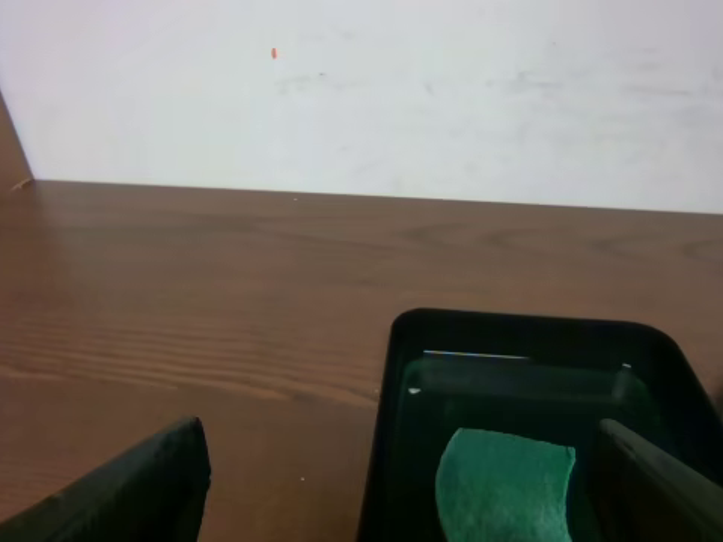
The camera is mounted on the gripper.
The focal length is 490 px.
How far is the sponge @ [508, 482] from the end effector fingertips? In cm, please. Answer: 16.0
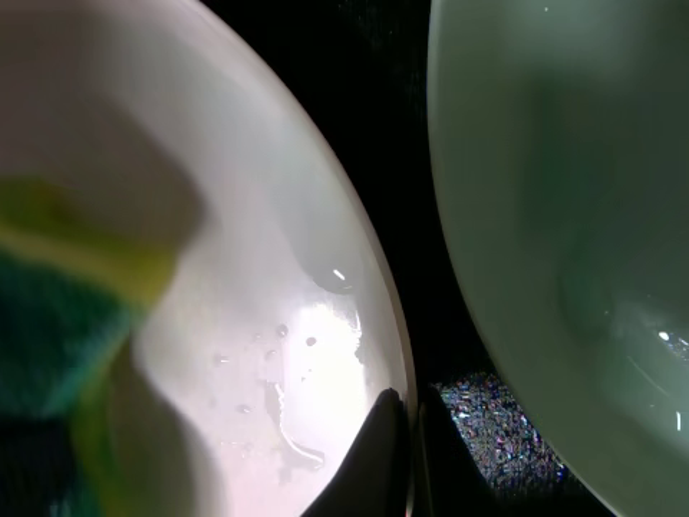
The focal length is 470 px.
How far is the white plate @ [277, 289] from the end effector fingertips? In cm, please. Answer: 3.9
